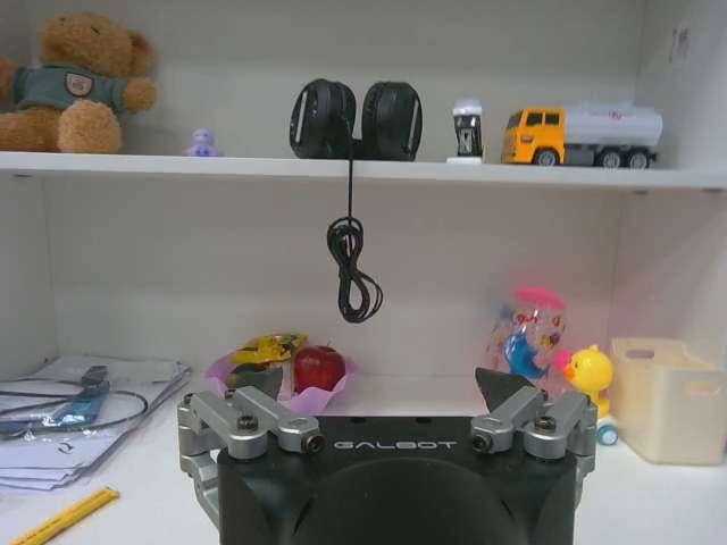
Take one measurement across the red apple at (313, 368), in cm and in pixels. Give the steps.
True size ≈ 7.4 cm
Opposite edges: (293, 370), (344, 366)
Apparent size = √((344 - 293)² + (370 - 366)²) = 51 px
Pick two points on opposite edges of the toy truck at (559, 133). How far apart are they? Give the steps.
True size ≈ 19.9 cm
Opposite edges: (505, 132), (659, 137)
Apparent size = √((659 - 505)² + (137 - 132)²) = 154 px
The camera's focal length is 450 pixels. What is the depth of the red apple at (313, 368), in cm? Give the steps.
Depth = focal length × true size / apparent size = 450 × 7.4 / 51 = 65.3 cm
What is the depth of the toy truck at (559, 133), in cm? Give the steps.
Depth = focal length × true size / apparent size = 450 × 19.9 / 154 = 58.1 cm
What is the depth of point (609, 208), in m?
0.739
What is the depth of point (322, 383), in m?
0.635
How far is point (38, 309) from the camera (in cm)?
71.1
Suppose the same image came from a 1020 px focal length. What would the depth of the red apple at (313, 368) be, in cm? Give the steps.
Depth = focal length × true size / apparent size = 1020 × 7.4 / 51 = 148.0 cm
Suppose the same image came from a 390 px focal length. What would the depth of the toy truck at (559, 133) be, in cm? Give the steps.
Depth = focal length × true size / apparent size = 390 × 19.9 / 154 = 50.4 cm
